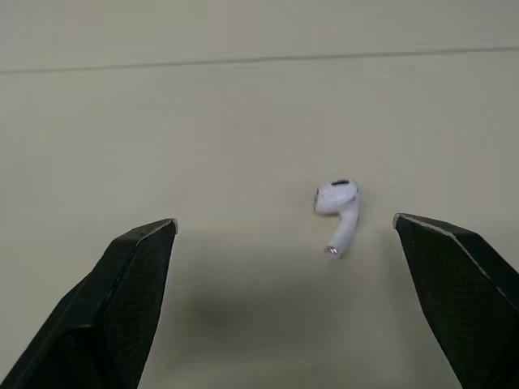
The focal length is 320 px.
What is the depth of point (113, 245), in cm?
7.1
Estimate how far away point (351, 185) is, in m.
0.114
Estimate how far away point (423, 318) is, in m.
0.093
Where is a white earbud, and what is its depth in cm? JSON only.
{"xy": [350, 214], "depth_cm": 11.4}
